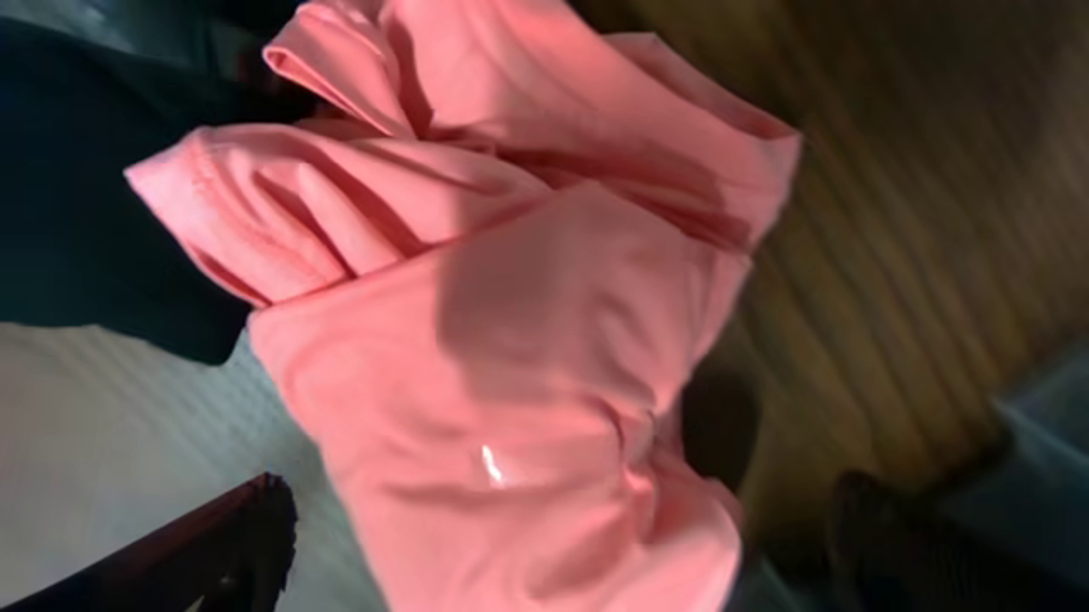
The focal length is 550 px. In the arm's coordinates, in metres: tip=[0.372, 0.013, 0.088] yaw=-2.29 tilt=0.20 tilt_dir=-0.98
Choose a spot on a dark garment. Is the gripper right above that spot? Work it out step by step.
Dark garment: at (99, 107)
Going straight down, the gripper lands at: (535, 381)
Gap right in the picture ≈ -0.102 m
Gap up in the picture ≈ 0.068 m
Picture right, in the arm's axes = (cos(yaw), sin(yaw)) = (cos(-2.29), sin(-2.29)) = (-0.659, -0.752)
Picture up, in the arm's axes = (-sin(yaw), cos(yaw)) = (0.752, -0.659)
Move = gap right · picture right + gap up · picture up = -0.102 · (-0.659, -0.752) + 0.068 · (0.752, -0.659) = (0.118, 0.032) m
Target = tip + move = (0.372, 0.013) + (0.118, 0.032) = (0.490, 0.045) m
Distance to move = √(0.118² + 0.032²) = 0.122 m
Lined up (within 0.02 m)? 0.122 ≥ 0.02, so no
